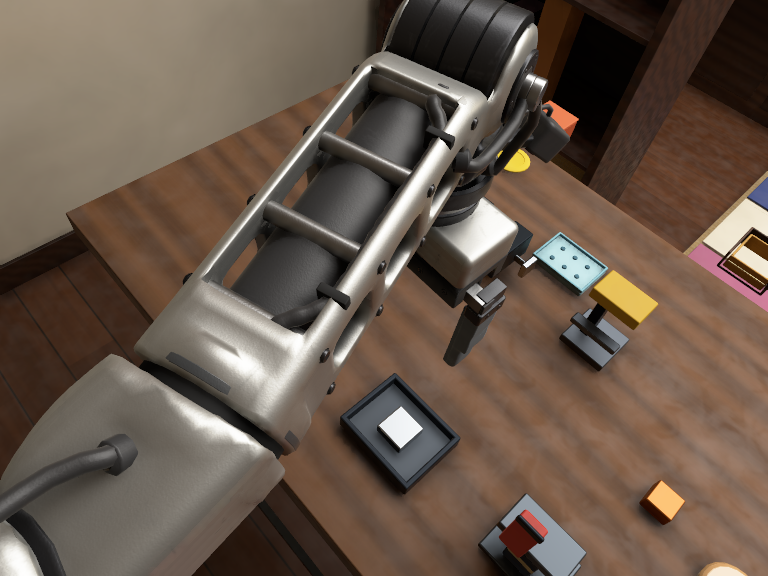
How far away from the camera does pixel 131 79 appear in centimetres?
149.0

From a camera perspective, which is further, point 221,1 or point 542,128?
point 221,1

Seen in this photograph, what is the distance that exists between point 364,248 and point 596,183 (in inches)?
62.13

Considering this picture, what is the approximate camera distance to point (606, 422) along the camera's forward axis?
654 mm

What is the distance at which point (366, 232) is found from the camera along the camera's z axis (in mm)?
223

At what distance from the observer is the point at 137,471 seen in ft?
0.55

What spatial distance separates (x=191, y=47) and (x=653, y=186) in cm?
159.7

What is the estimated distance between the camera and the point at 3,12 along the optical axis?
3.925ft

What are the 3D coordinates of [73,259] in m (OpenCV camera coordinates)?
(-0.901, -0.083, 1.712)

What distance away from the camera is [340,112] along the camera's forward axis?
0.24 meters

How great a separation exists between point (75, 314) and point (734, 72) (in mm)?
2531

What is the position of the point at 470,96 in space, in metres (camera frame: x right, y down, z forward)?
(0.035, -0.078, 0.242)

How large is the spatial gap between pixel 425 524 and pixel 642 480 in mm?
237

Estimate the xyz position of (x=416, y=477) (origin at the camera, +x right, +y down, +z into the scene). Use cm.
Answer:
(3.2, 18.6, 57.9)

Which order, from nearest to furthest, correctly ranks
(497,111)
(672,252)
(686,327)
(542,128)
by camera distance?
(497,111), (542,128), (686,327), (672,252)

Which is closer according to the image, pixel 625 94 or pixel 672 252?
pixel 672 252

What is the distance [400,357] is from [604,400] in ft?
0.78

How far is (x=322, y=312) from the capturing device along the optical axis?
0.19 metres

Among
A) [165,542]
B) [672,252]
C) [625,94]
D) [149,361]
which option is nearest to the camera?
[165,542]

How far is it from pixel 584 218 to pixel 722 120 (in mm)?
1971

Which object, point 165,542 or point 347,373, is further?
point 347,373

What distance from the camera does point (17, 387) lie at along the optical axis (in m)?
1.47

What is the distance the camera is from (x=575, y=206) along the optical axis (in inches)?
33.39
